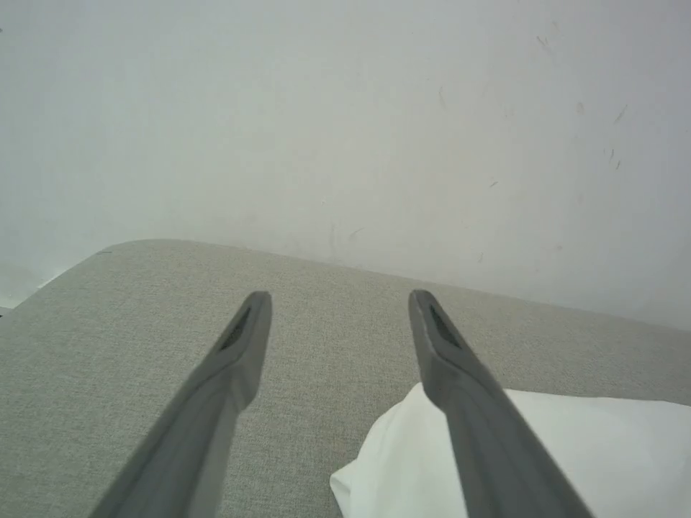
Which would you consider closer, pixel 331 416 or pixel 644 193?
pixel 331 416

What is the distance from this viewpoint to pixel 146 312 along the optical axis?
1.073ft

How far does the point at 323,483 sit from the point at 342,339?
4.91 inches

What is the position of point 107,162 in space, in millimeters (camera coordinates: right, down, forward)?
(-390, -159, 575)

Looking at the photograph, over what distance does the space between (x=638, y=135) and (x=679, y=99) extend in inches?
2.76

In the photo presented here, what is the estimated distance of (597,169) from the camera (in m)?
0.537

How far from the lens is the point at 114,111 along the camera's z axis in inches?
21.08

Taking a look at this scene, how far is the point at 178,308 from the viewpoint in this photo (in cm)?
33.8

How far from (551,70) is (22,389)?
66.2cm

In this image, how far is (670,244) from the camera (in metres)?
0.591

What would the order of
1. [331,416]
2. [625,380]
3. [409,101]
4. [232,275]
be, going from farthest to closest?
[409,101] → [232,275] → [625,380] → [331,416]

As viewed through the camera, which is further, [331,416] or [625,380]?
[625,380]

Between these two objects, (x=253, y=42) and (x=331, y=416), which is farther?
(x=253, y=42)

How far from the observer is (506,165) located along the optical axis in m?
0.542

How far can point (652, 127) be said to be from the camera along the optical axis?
50.1cm

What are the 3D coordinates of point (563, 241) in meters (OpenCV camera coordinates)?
(0.376, -0.030, 0.598)

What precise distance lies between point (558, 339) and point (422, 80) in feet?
1.244

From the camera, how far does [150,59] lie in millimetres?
497

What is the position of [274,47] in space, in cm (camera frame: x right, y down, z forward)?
(-9.9, -29.5, 48.2)

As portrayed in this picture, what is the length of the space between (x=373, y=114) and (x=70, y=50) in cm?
45.2

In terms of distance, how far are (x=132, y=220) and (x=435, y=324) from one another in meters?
0.670

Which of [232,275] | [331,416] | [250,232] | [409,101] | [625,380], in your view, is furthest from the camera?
[250,232]

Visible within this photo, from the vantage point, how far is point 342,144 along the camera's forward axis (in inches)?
21.30
